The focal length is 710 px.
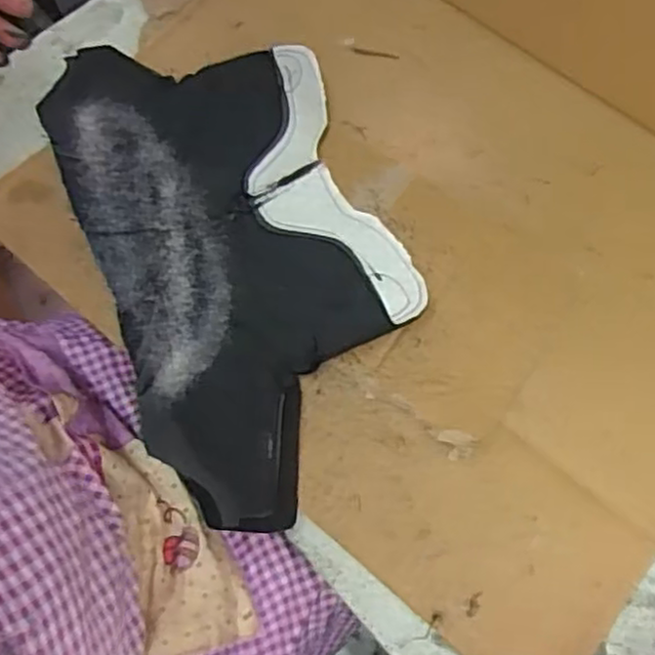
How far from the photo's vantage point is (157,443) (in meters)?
0.464

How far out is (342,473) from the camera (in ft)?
1.528

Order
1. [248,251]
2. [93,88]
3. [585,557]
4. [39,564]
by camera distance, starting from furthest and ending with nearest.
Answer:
[93,88] > [248,251] > [585,557] > [39,564]

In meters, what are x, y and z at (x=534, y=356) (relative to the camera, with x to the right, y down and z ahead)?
(0.143, 0.020, 0.490)

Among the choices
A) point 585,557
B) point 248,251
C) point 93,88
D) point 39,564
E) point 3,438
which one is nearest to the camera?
point 39,564

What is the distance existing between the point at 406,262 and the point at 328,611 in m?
0.274

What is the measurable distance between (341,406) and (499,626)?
0.167 m

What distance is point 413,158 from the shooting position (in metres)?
0.549

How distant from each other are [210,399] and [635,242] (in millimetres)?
326

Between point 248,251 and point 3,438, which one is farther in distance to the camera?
point 248,251

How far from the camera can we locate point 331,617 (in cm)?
55.2

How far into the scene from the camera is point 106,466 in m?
0.484

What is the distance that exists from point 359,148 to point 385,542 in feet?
0.951

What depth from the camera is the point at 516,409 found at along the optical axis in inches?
18.82

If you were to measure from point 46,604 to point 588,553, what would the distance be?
31.8cm

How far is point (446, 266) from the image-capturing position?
509 mm

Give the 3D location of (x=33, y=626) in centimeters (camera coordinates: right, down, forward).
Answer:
(-12.1, 12.3, 29.7)

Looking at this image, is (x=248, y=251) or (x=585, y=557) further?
(x=248, y=251)

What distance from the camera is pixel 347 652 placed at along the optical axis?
1072mm

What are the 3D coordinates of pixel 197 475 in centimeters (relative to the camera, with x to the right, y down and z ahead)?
(-8.3, 9.5, 45.9)

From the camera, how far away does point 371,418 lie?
478 mm

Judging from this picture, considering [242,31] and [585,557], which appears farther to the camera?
[242,31]

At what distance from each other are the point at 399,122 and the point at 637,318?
23.4 cm
